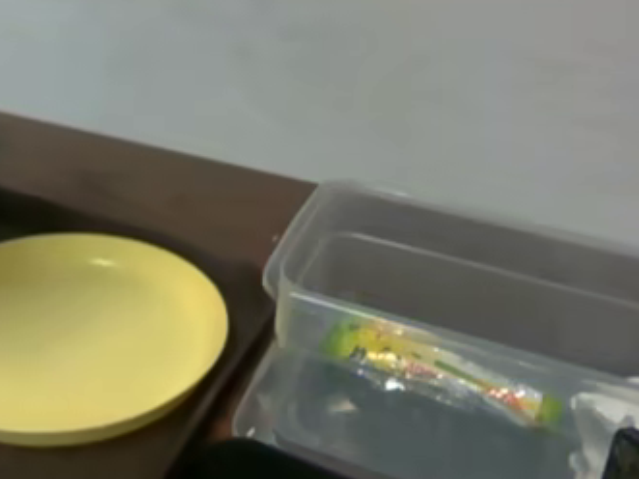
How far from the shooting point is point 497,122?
0.576 m

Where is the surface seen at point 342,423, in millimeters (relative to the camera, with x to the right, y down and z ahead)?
(12, 98, 332)

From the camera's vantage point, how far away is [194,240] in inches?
19.56

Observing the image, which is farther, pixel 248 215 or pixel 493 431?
pixel 248 215

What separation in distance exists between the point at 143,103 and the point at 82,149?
79 millimetres

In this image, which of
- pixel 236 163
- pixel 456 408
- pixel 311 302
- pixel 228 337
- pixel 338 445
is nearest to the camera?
pixel 311 302

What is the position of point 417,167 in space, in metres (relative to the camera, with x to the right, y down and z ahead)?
(0.093, -0.069, 0.611)

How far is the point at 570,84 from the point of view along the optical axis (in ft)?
1.802

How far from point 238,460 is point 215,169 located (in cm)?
39.7

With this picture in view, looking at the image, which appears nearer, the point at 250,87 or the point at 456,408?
the point at 456,408

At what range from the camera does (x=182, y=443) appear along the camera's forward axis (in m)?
0.304

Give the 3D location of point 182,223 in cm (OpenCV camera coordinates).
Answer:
(-11.6, -1.3, 52.2)

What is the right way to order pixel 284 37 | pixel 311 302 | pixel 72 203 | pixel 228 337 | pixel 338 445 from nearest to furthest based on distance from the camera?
pixel 311 302
pixel 338 445
pixel 228 337
pixel 72 203
pixel 284 37

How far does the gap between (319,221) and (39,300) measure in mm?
189

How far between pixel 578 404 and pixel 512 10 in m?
0.340

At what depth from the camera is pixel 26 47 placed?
0.647 metres

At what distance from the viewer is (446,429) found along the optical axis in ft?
1.109

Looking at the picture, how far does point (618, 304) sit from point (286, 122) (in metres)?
0.358

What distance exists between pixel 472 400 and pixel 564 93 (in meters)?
0.323

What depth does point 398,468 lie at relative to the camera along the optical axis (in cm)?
31.3

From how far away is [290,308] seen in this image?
0.282 m

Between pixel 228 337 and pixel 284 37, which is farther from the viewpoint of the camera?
pixel 284 37

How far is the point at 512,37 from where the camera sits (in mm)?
544
